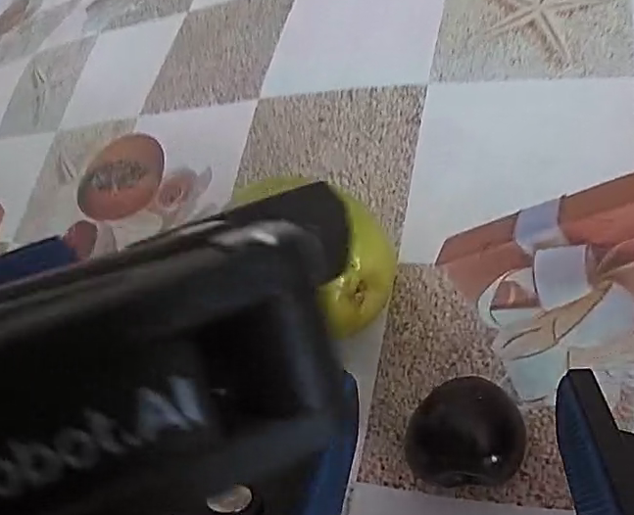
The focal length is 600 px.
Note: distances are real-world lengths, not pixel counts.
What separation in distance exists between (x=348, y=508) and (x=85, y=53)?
10.79 inches

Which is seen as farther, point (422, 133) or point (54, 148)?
point (54, 148)

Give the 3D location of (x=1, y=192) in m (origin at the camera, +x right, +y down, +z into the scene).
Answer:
(-0.171, -0.032, 0.289)

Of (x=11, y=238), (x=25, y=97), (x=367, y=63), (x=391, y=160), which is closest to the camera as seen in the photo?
(x=391, y=160)

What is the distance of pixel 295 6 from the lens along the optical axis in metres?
0.234

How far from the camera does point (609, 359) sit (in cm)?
12.8

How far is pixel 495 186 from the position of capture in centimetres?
16.0

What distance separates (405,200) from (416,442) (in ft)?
0.242

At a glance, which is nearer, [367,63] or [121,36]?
[367,63]

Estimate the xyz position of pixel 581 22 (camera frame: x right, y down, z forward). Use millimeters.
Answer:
(83, -77, 170)

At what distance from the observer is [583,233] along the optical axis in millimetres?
143

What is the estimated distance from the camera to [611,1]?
0.167 m

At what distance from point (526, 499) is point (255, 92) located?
0.169m

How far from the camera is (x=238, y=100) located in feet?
0.736

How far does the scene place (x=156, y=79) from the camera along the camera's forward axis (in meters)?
0.259

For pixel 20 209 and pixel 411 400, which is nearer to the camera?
pixel 411 400

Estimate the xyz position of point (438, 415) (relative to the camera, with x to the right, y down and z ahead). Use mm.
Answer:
(25, 34, 124)

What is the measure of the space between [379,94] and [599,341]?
108 millimetres

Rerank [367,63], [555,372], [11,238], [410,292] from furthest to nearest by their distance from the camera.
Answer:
[11,238], [367,63], [410,292], [555,372]

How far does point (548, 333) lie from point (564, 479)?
3.6 cm

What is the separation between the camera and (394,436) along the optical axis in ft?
0.478

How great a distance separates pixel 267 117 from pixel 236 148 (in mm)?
15

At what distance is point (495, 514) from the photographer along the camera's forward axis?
12.6 cm
